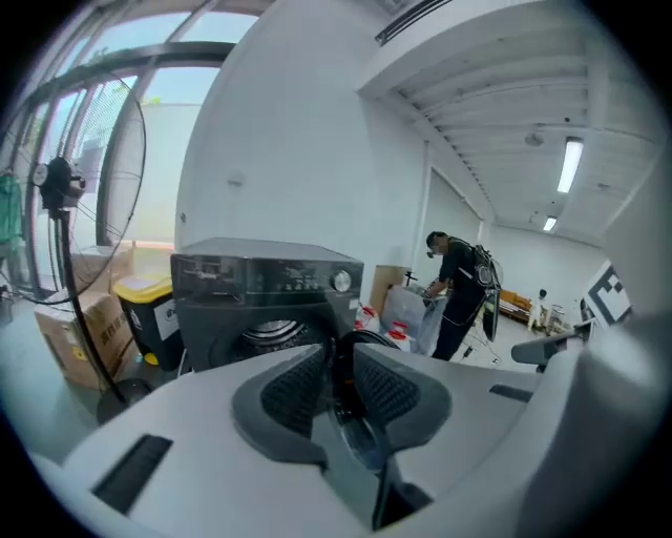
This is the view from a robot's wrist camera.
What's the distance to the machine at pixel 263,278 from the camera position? 39.2 cm
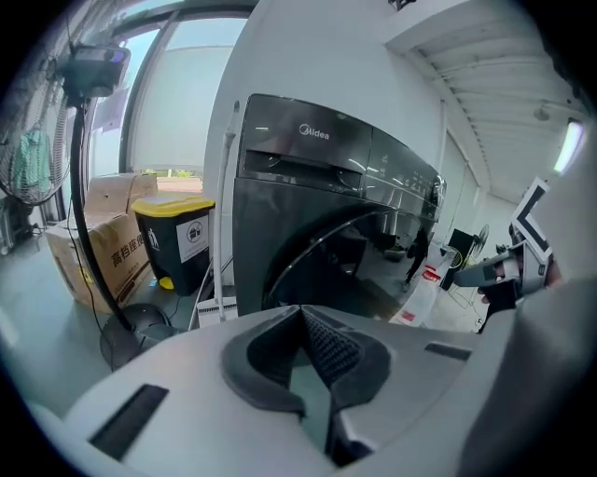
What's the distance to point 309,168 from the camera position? 20.7 cm
